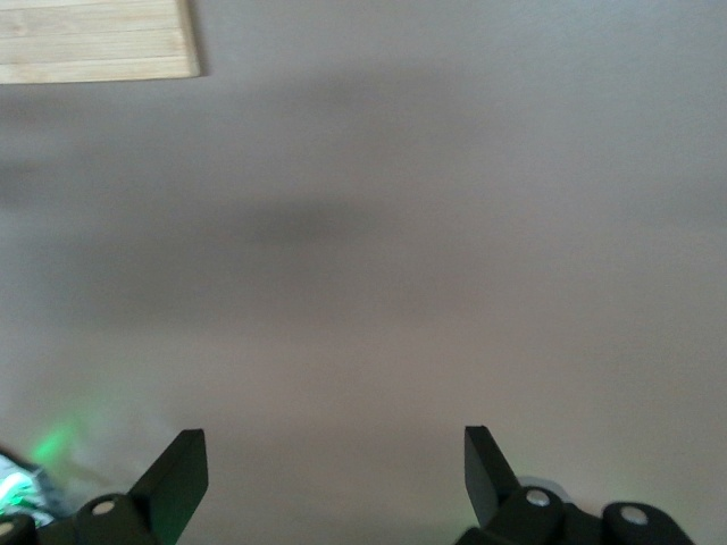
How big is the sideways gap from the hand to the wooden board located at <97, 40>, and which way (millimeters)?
238 millimeters left

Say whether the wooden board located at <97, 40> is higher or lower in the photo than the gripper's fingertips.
higher

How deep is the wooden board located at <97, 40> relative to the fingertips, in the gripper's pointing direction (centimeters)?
27.7 centimeters

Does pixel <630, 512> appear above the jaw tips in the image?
no

